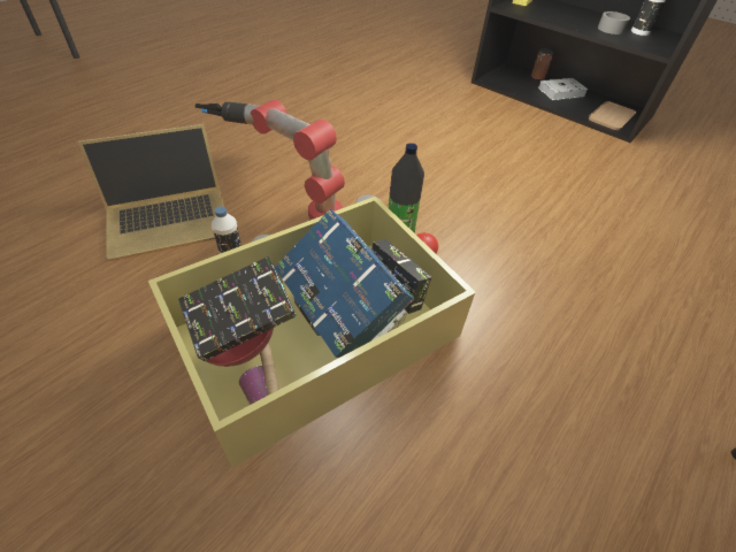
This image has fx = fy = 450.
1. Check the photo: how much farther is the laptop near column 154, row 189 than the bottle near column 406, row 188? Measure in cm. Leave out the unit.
21
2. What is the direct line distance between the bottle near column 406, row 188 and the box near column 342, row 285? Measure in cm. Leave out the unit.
35
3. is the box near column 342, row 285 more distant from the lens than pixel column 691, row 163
No
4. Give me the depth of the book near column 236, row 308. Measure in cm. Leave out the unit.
93
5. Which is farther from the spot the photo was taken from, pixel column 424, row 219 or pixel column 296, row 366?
pixel column 424, row 219
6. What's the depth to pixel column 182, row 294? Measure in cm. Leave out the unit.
104
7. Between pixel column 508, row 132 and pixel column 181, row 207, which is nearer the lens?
pixel column 181, row 207
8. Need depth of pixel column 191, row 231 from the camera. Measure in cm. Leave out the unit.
132
